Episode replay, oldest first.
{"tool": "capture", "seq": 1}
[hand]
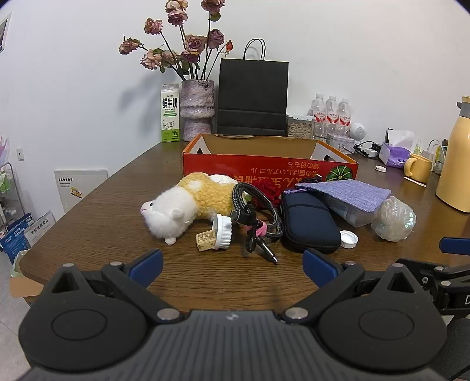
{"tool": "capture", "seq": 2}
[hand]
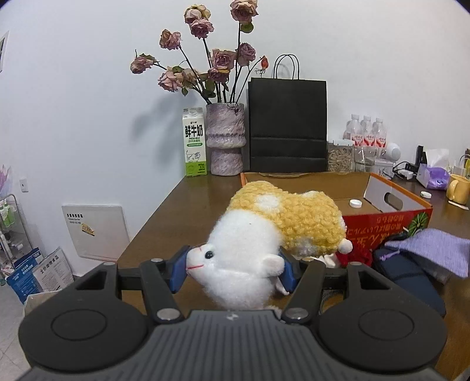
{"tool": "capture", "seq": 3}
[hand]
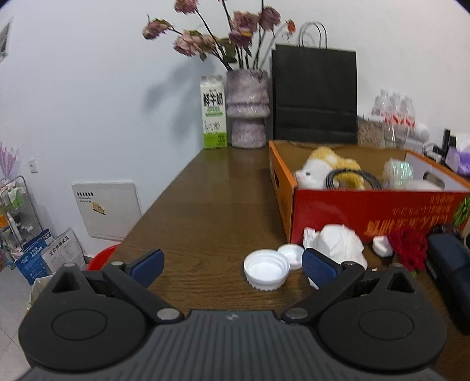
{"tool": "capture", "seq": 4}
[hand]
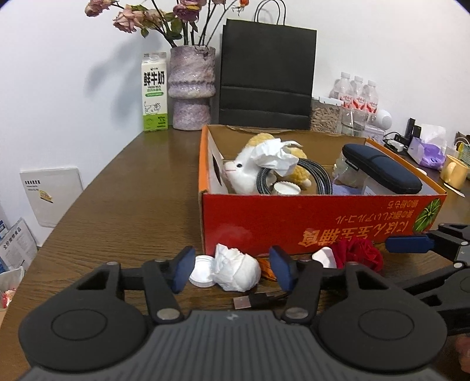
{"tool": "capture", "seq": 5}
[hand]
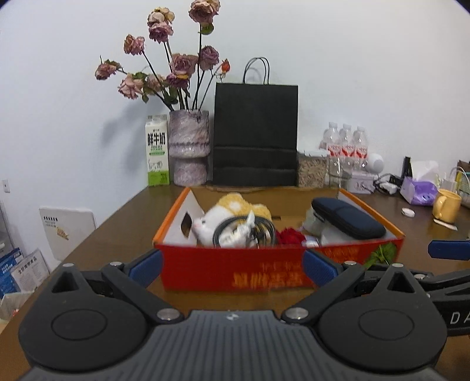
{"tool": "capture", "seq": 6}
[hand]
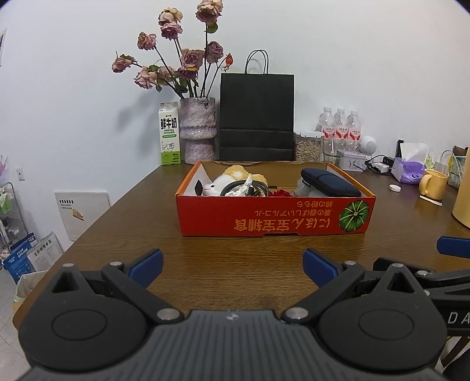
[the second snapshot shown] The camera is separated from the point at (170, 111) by 766 mm.
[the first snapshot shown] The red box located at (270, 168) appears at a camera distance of 368 mm.
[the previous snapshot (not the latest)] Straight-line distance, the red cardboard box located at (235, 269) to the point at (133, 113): 732 mm.
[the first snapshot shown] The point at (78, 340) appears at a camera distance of 38 mm.
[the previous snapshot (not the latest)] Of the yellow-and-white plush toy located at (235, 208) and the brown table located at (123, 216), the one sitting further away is the brown table.
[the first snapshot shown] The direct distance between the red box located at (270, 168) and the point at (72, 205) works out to 1243 mm.
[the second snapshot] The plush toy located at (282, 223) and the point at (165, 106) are 767 mm apart.
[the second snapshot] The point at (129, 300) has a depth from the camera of 219 mm.
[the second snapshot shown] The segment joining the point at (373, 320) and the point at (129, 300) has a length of 255 mm.
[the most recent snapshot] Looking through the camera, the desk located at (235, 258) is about 297 mm away.
